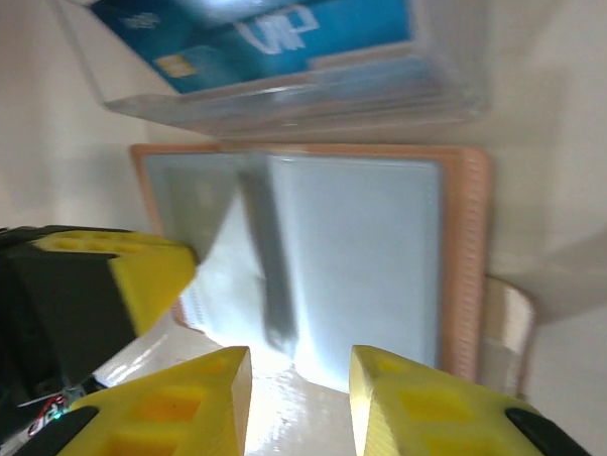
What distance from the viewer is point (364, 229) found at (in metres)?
0.130

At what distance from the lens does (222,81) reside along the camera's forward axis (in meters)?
0.124

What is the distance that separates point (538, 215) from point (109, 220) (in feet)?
0.730

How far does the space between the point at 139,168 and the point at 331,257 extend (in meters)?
0.117

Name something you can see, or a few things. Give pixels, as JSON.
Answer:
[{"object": "clear plastic packet", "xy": [276, 98]}]

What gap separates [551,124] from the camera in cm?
9.8

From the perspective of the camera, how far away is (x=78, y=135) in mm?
222

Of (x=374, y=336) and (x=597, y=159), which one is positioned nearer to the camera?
(x=597, y=159)

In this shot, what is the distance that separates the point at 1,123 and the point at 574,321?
0.348 metres

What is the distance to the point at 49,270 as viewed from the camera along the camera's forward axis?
144 millimetres

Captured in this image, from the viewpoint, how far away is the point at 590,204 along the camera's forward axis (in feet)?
0.327

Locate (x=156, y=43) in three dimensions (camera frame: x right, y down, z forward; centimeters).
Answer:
(-4.3, -5.4, 11.4)

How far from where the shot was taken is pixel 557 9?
0.293 feet

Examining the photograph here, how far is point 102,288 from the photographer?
151mm

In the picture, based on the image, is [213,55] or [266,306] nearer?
[213,55]

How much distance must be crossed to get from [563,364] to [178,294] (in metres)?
0.144

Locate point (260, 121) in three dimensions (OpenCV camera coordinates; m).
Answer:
(-0.016, -0.039, 0.145)

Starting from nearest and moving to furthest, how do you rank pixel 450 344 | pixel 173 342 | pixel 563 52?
1. pixel 563 52
2. pixel 450 344
3. pixel 173 342
